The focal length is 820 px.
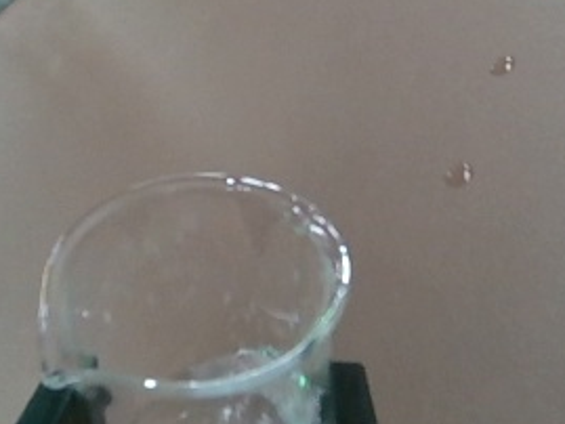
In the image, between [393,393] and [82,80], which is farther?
[82,80]

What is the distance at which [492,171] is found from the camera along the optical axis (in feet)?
0.895

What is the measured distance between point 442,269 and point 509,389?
0.046 metres

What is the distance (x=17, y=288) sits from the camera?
0.368 m

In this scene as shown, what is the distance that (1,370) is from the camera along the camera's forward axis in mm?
340

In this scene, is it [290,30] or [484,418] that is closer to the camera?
[484,418]

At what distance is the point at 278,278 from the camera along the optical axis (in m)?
0.177

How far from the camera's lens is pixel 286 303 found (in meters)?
0.176

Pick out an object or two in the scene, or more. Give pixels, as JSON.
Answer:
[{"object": "beaker", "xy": [198, 368]}]

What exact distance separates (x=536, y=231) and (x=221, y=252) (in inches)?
4.51

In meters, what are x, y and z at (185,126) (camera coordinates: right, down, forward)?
(-0.045, -0.040, 0.378)

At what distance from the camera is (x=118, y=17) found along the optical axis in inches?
19.00

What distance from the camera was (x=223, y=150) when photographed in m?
0.353

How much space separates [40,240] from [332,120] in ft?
0.502

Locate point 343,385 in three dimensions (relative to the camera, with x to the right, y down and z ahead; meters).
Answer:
(0.011, 0.030, 0.150)

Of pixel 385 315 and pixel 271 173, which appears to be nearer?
pixel 385 315

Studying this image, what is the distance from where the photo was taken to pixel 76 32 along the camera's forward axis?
500 millimetres

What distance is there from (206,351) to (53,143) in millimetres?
284
